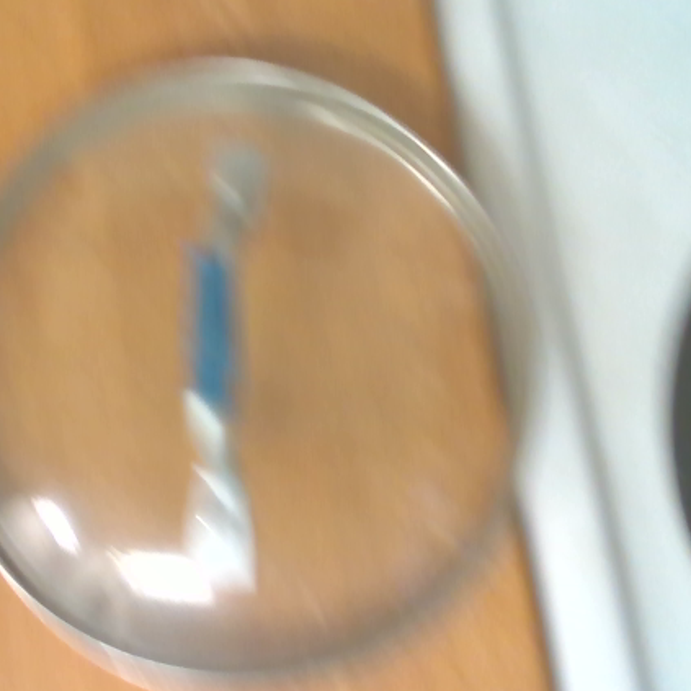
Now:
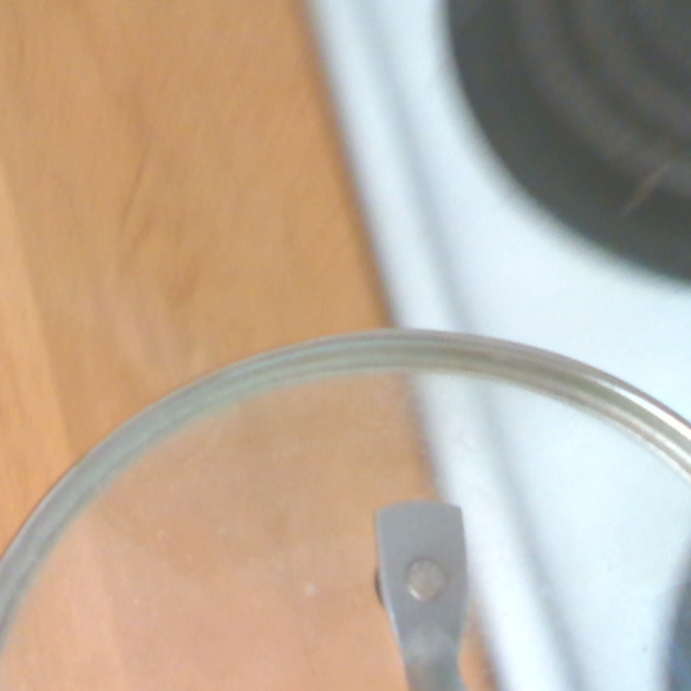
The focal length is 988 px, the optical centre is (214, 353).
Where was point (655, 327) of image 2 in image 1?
out of view
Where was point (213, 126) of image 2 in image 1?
out of view
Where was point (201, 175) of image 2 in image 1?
out of view
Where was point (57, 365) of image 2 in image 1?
out of view
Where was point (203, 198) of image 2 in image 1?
out of view
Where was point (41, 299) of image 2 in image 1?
out of view
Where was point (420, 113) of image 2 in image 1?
out of view
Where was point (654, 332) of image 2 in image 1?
out of view
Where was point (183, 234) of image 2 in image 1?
out of view
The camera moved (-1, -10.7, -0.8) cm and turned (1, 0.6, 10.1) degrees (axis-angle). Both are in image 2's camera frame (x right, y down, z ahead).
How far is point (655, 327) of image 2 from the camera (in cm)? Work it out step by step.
In image 1: out of view, so can't triangulate
Estimated depth ≈ 30.3 cm
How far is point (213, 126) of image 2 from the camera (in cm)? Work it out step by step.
In image 1: out of view, so can't triangulate
Estimated depth ≈ 31.3 cm
